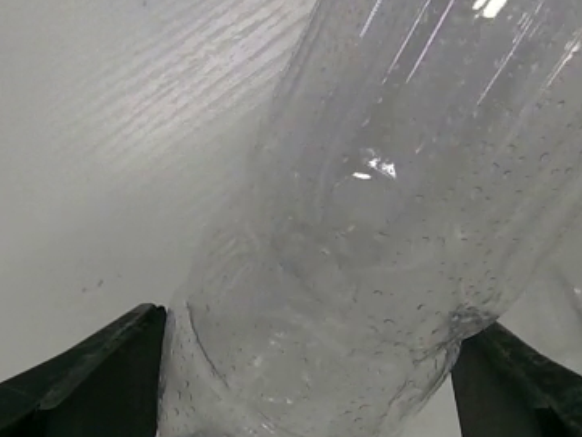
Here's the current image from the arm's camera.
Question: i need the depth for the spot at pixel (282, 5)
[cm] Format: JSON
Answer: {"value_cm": 20.0}

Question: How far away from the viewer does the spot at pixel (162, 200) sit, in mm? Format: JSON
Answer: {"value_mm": 227}

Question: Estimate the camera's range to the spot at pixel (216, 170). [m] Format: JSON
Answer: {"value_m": 0.220}

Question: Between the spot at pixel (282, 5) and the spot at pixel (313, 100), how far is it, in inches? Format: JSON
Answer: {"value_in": 1.3}

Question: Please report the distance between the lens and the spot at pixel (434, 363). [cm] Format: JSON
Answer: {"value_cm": 15.7}

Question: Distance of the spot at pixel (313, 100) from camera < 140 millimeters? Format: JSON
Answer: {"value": false}

